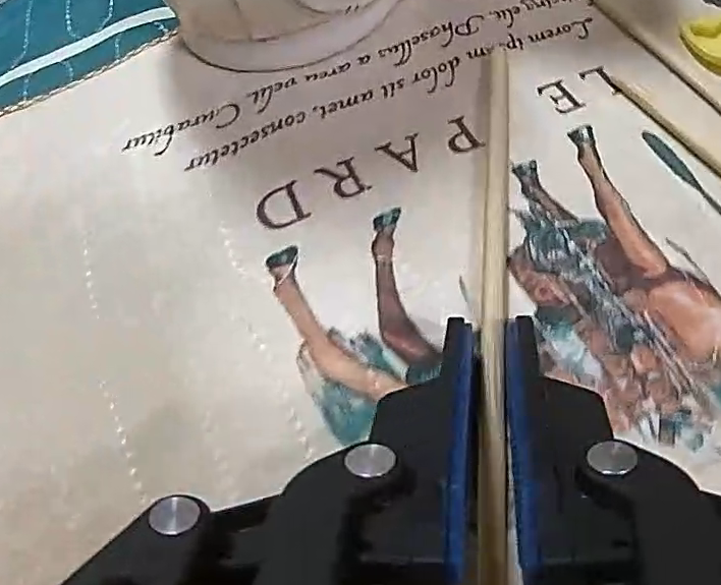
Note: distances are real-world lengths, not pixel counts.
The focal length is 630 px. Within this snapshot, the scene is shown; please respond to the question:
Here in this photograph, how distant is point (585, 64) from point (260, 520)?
6.20 inches

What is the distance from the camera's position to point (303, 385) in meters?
0.13

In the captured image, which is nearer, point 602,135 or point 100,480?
point 100,480

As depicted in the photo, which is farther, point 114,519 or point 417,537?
point 114,519

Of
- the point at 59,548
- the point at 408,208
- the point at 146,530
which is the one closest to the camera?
the point at 146,530

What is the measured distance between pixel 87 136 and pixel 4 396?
3.31 inches

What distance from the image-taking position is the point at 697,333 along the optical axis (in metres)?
0.13

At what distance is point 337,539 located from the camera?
73 mm

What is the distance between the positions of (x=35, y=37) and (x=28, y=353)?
136mm

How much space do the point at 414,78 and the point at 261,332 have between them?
0.09 meters

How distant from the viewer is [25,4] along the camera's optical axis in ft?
0.72

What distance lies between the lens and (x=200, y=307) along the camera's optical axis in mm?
146

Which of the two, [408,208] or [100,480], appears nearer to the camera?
[100,480]

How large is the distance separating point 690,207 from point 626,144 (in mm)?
26

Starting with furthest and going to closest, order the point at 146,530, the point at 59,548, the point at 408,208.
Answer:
the point at 408,208
the point at 59,548
the point at 146,530

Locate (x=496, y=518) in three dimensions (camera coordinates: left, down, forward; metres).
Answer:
(-0.024, 0.044, 0.114)

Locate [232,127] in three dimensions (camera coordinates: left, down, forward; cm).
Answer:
(3.8, -4.6, 17.5)

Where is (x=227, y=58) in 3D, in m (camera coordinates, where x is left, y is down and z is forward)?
(0.044, -0.071, 0.185)

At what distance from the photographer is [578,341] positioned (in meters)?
0.13

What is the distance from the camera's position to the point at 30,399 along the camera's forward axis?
0.454 feet

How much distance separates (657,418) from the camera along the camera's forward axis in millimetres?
118

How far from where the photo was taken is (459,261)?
0.14 m

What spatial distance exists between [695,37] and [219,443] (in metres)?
0.18
